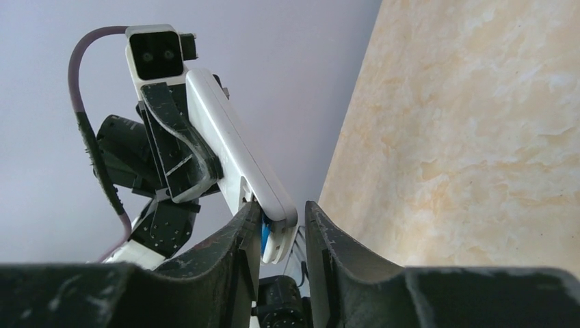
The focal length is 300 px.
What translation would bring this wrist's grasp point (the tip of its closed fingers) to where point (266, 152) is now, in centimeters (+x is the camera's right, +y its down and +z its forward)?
(-5.5, -5.5, 58.3)

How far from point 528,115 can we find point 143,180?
0.40 meters

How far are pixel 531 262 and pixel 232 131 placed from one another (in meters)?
0.28

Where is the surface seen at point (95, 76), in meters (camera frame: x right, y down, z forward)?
(-0.410, -0.189, 0.616)

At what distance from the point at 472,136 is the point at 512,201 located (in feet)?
0.30

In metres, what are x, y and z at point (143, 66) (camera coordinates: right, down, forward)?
(-0.129, -0.088, 0.260)

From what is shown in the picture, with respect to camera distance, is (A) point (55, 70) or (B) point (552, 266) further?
(A) point (55, 70)

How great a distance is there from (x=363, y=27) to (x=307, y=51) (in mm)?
155

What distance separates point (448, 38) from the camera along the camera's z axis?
1.385 ft

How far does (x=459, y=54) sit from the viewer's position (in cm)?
39.5

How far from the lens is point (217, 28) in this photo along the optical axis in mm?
651

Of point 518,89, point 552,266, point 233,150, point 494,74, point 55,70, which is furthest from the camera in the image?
point 55,70

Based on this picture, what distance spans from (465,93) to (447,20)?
141mm

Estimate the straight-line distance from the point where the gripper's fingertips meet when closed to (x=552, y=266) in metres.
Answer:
0.24

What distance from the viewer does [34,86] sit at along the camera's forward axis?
1.951 feet

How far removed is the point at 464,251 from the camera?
31.6 centimetres

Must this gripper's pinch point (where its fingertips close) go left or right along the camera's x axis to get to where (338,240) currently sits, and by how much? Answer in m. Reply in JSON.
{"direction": "right", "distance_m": 0.019}

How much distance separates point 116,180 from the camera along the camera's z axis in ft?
1.05

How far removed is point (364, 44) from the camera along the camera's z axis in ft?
2.40

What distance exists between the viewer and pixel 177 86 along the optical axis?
10.21 inches

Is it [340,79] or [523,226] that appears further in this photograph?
[340,79]

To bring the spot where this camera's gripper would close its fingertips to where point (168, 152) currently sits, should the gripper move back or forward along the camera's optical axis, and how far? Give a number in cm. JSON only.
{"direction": "forward", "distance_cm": 8.8}

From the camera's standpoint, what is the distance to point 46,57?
0.59 m

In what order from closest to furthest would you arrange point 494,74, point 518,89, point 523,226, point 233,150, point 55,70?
point 233,150
point 523,226
point 518,89
point 494,74
point 55,70

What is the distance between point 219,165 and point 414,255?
0.31 meters

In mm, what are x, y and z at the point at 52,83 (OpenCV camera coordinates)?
(-489, -169, 601)

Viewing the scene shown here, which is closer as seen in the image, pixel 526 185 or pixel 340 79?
pixel 526 185
